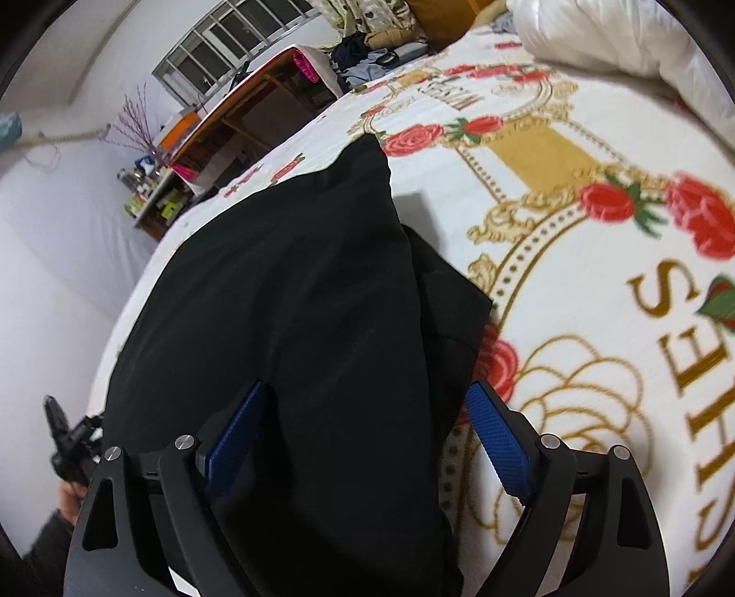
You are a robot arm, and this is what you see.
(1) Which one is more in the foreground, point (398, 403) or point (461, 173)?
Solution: Point (398, 403) is in front.
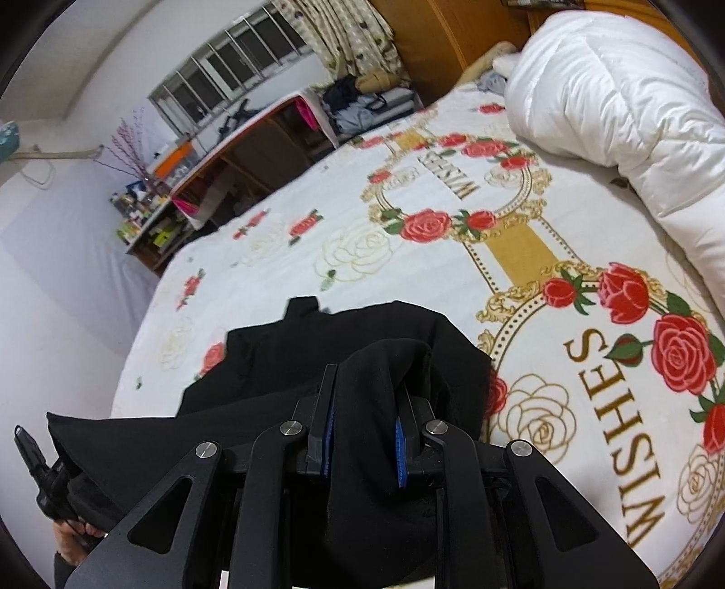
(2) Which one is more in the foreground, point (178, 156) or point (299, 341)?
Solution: Point (299, 341) is in front.
